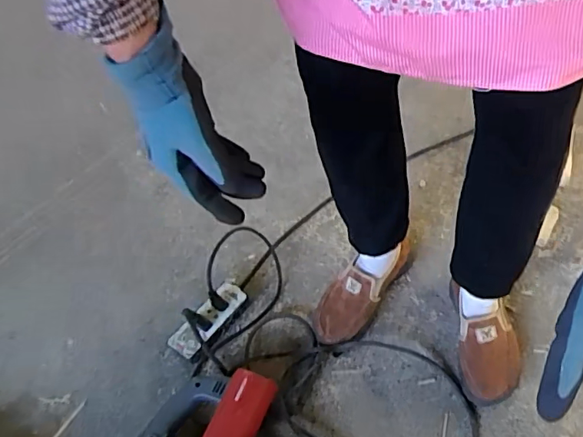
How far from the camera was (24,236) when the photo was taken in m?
1.073

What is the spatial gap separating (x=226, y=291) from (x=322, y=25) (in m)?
0.518

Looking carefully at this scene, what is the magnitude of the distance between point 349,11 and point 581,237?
24.10 inches

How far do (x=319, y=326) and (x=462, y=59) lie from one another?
0.485 metres

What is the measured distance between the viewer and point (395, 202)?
690mm

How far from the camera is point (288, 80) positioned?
1150 mm

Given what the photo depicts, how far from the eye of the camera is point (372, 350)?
0.784m

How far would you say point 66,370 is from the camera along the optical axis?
2.870 ft

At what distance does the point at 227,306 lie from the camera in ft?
2.819

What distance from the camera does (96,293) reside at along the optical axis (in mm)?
954

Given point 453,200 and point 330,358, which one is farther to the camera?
point 453,200

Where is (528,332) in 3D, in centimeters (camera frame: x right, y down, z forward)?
(38.1, 18.2, 74.4)

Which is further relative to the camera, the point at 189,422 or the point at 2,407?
the point at 2,407

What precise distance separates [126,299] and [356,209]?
475 mm

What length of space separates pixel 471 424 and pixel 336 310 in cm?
27.0

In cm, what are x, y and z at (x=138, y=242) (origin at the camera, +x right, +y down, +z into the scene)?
(-27.2, 5.4, 102.5)

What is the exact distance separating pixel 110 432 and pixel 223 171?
1.796 ft

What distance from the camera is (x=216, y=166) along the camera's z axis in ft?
1.454

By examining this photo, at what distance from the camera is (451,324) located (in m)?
0.774

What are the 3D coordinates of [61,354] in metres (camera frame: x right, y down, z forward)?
(-0.365, 0.231, 0.894)
